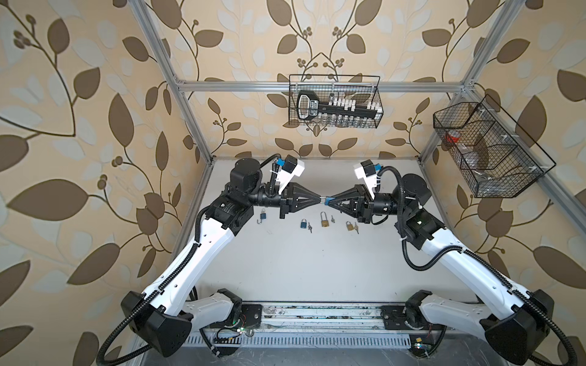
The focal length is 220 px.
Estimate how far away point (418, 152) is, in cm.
124.0
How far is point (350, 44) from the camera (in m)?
0.83
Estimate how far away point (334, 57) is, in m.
0.86
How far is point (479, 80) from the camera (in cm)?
88.7
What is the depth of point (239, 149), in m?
1.22
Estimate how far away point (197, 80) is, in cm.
94.1
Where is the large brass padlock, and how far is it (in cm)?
(325, 223), 97.8 cm
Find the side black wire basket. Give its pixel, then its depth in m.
(482, 141), 0.818 m
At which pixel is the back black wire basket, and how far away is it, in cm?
(329, 101), 83.3 cm
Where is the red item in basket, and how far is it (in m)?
(453, 136), 0.893 m
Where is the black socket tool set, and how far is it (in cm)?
(338, 111), 84.7 cm
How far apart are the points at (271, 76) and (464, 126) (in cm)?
80.9
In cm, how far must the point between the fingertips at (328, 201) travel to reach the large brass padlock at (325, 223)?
41.6
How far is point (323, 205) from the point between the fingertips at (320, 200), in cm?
1.6
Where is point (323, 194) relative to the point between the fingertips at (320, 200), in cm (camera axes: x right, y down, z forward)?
0.7, -1.6, 0.4
